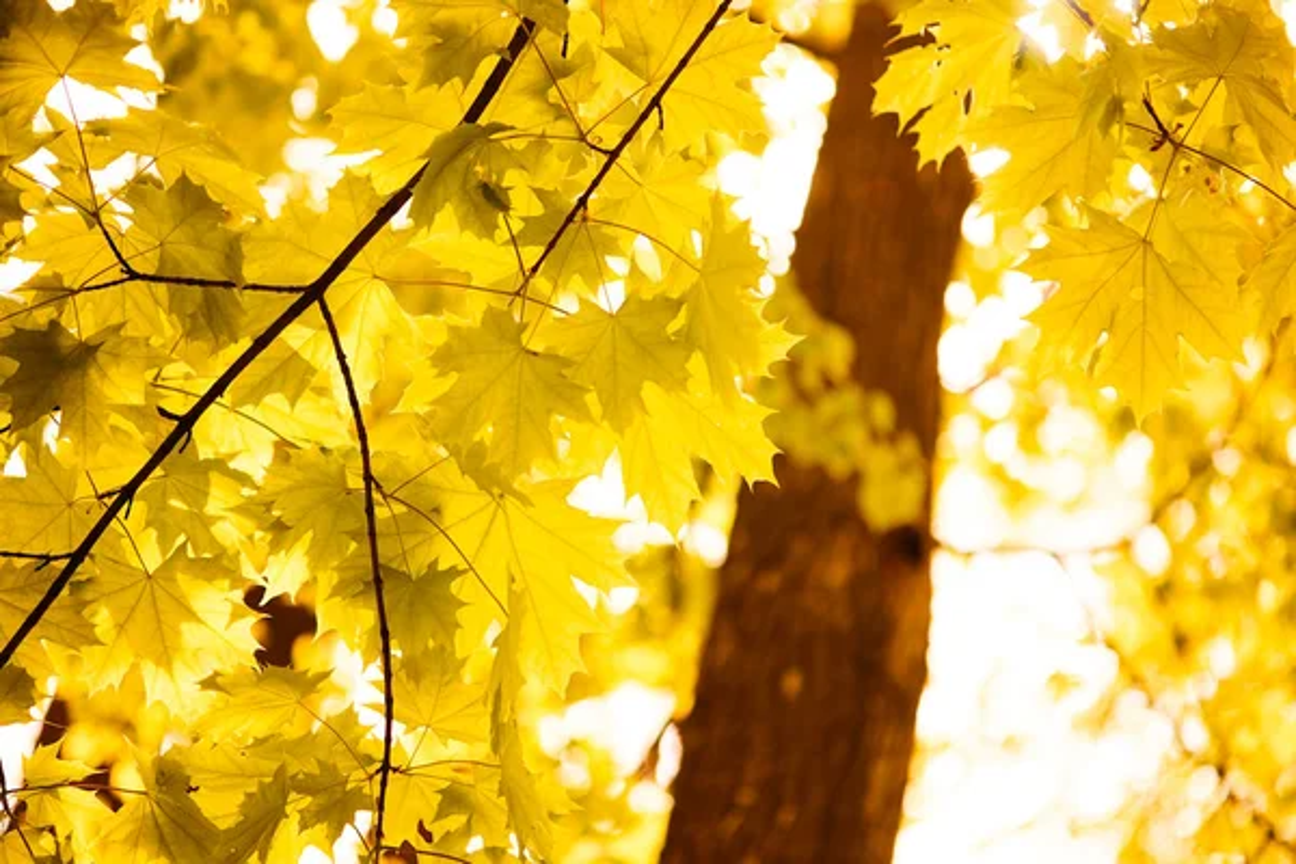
Grasp planning: width of the small branch fork at [372, 562]?
=> It's about 0.5 cm across.
Longest side of the small branch fork at [372, 562] — how long?
=> 30.8 cm end to end.
How far does the maple leaf at [1130, 307] lie from the point of view of this shot?
=> It's about 101.2 cm away.
